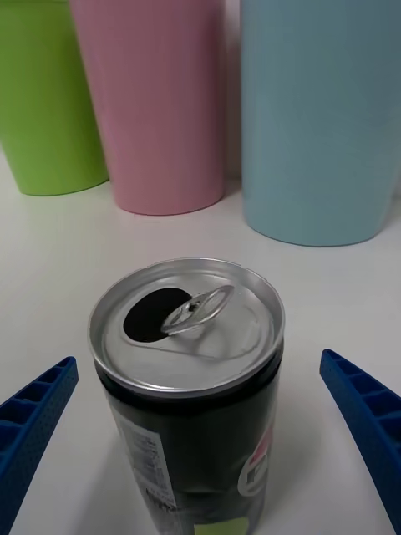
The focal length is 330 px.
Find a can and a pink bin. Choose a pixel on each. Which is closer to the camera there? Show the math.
Can: pixel (190, 376), depth ≈ 7.3 cm
Pink bin: pixel (156, 92), depth ≈ 31.6 cm
Compare the depths: 7.3 < 31.6
Closer: can
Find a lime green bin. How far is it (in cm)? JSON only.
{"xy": [48, 127], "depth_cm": 42.0}
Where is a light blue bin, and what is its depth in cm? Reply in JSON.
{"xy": [322, 104], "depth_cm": 24.3}
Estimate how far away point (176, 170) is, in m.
0.362
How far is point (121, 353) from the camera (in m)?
0.080
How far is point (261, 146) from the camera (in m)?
0.289
